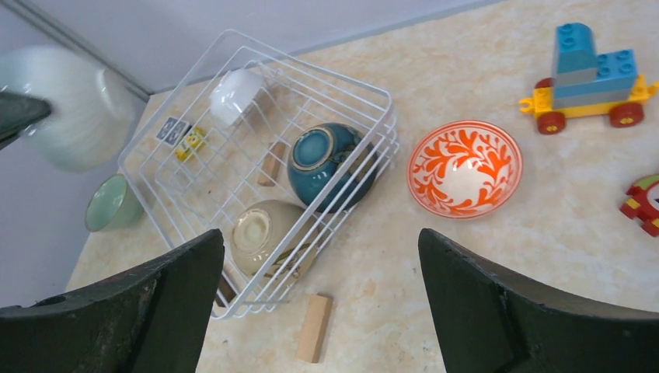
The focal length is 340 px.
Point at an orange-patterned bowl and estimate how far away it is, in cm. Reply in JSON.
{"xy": [465, 166], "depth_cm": 39.4}
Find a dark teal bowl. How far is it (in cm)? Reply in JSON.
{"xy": [323, 147], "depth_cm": 40.4}
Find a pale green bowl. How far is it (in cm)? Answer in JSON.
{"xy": [115, 210], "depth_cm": 66.5}
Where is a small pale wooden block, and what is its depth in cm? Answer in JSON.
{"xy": [270, 163], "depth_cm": 55.0}
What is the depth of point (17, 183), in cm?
68.2
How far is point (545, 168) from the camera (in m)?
0.37
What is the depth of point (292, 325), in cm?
42.9
